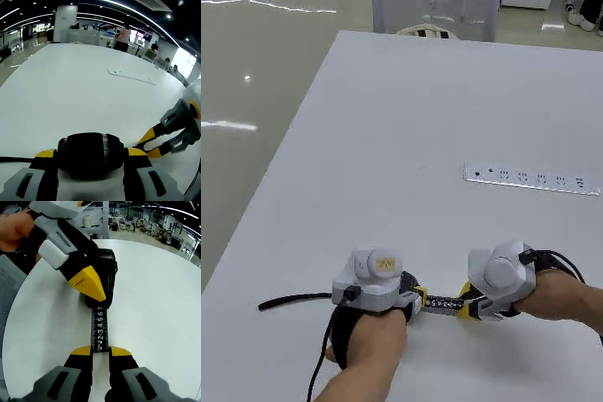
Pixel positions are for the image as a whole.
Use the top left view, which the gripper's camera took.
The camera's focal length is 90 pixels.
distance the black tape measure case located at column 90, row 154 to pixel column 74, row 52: 0.573 m.
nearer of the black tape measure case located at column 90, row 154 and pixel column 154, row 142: The black tape measure case located at column 90, row 154.
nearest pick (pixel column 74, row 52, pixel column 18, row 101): Pixel column 18, row 101.
